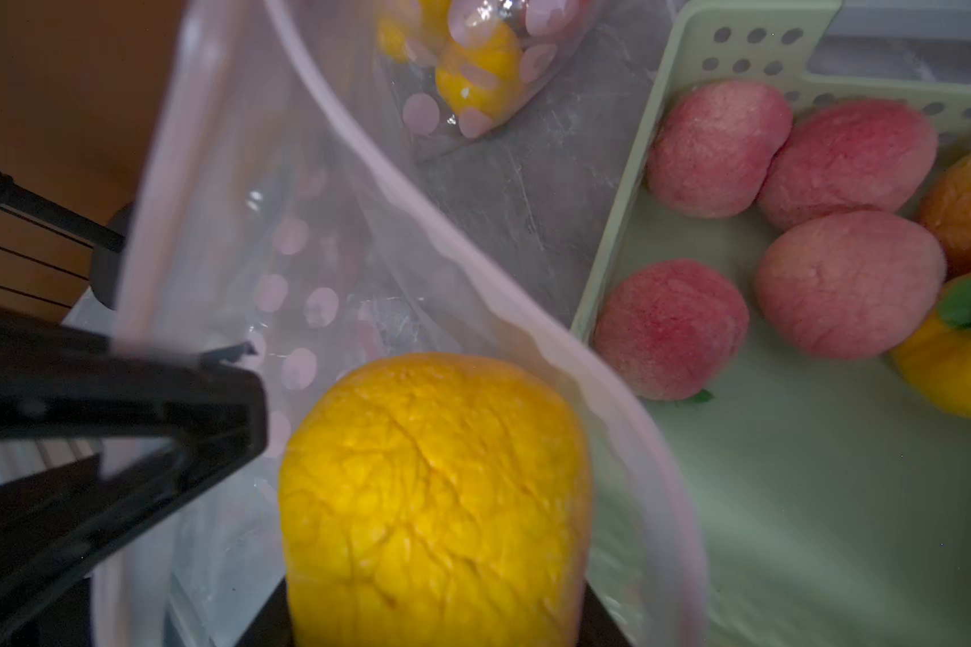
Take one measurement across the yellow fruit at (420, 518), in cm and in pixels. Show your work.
Physical size ≈ 5.4 cm
Edges: (281, 519), (591, 517)
Apparent size = √((591 − 281)² + (519 − 517)²) = 310 px
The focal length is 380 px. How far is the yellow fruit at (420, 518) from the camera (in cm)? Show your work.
Depth = focal length × physical size ÷ apparent size = 380 × 5.4 ÷ 310 = 6.6 cm
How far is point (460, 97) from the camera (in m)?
0.26
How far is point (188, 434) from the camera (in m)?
0.07
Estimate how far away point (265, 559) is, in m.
0.28
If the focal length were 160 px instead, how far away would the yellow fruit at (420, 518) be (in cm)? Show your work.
Depth = focal length × physical size ÷ apparent size = 160 × 5.4 ÷ 310 = 2.8 cm
